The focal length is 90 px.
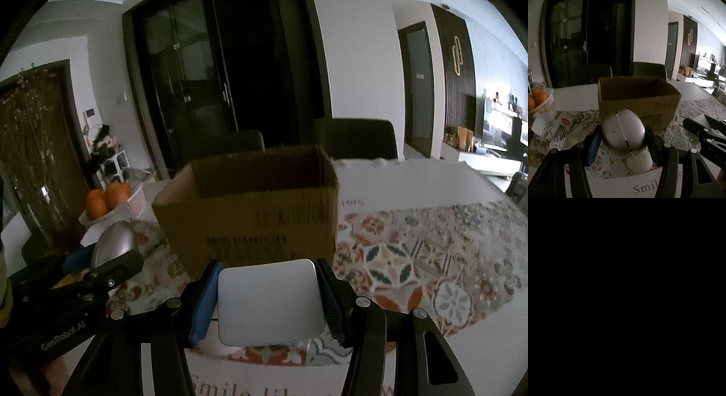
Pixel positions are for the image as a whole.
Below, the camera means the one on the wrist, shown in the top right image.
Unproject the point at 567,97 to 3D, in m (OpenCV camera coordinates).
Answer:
(-0.348, -0.015, 0.479)

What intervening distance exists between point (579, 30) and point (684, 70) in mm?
2772

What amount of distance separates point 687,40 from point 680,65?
0.872 meters

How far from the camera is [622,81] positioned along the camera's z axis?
0.327m

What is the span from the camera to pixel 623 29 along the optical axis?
1284 mm

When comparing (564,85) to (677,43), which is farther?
(677,43)

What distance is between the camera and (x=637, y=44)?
4.118 ft

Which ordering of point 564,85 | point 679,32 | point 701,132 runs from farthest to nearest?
point 679,32 > point 564,85 > point 701,132

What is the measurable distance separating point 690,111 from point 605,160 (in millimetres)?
451

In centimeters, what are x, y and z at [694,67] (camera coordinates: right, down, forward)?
(229.0, -110.0, 246.2)

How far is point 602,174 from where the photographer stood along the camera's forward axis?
0.592 ft

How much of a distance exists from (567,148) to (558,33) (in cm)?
166.4

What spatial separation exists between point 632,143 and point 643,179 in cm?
18.4

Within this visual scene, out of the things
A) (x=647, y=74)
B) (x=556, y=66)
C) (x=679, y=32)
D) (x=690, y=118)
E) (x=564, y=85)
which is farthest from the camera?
(x=679, y=32)

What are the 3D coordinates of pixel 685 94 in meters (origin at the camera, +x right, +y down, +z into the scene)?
(0.408, -0.032, 0.566)

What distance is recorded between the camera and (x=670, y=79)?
9.732 feet

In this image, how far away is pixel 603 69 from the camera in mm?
674

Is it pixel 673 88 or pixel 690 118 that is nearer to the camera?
pixel 673 88

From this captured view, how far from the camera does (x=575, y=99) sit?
0.462 m

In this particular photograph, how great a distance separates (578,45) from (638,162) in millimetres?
1588

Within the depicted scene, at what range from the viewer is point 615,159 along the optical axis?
0.733ft

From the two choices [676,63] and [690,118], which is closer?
[690,118]

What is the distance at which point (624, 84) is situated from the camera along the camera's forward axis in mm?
336
